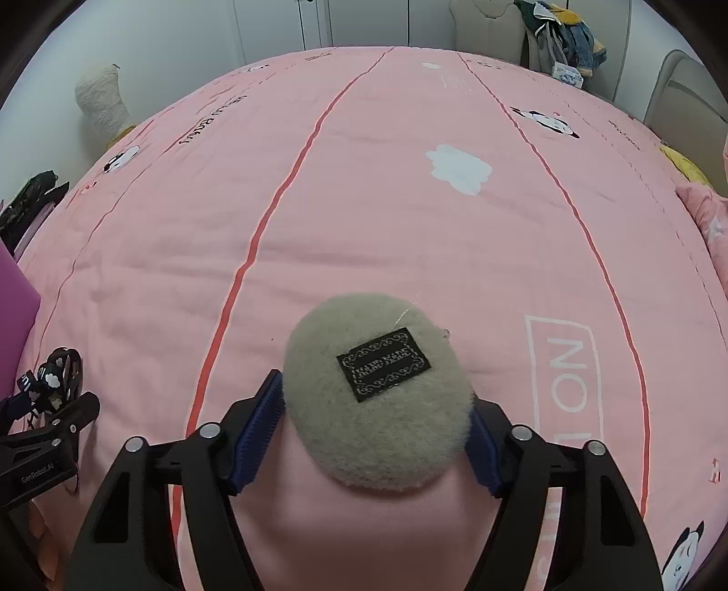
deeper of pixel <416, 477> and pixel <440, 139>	Pixel <440, 139>.
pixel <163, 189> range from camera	221 millimetres.
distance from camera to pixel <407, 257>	155 millimetres.
